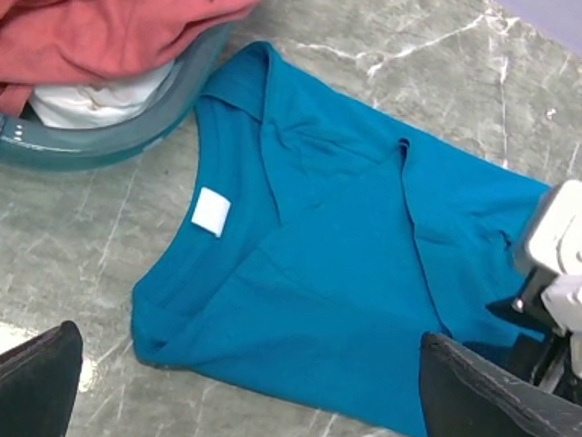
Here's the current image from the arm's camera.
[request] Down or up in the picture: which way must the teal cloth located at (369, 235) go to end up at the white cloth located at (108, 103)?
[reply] up
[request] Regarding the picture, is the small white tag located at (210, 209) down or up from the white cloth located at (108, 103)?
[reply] down
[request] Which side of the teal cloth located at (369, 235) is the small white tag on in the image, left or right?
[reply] left
